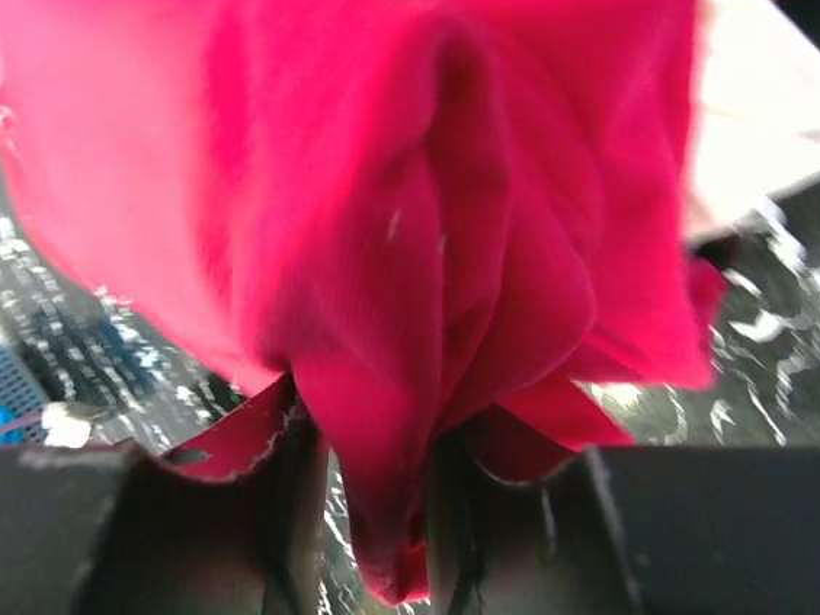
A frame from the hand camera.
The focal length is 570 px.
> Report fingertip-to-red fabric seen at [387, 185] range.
7.2 centimeters.
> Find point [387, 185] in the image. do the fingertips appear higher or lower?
Lower.
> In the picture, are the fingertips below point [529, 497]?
No.
